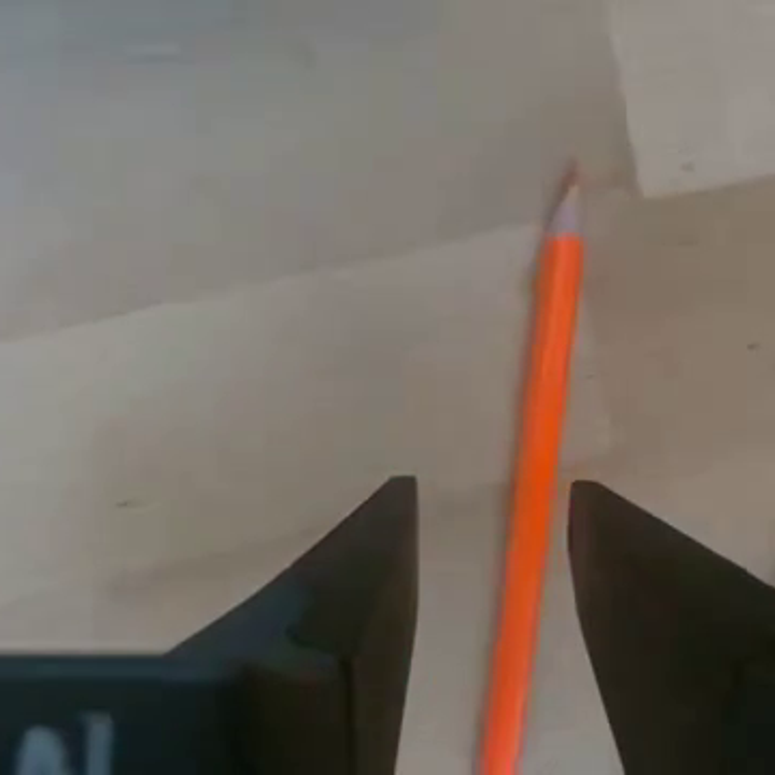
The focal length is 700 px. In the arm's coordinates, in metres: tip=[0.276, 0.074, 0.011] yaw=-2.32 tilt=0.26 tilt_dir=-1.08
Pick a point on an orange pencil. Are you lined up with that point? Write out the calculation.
Orange pencil: pixel (539, 410)
Where the gripper would land: (473, 461)
Offset right in the picture ≈ 0.012 m
Offset up in the picture ≈ 0.011 m
Picture right, in the arm's axes = (cos(yaw), sin(yaw)) = (cos(-2.32), sin(-2.32)) = (-0.681, -0.732)
Picture up, in the arm's axes = (-sin(yaw), cos(yaw)) = (0.732, -0.681)
Move = offset right * picture right + offset up * picture up = 0.012 * (-0.681, -0.732) + 0.011 * (0.732, -0.681) = (0.000, -0.016) m
Target = tip + move = (0.276, 0.074) + (0.000, -0.016) = (0.276, 0.058) m
Distance to move = sqrt(0.000^2 + (-0.016)^2) = 0.016 m
Lined up (within 0.02 m)? 0.016 < 0.02, so yes
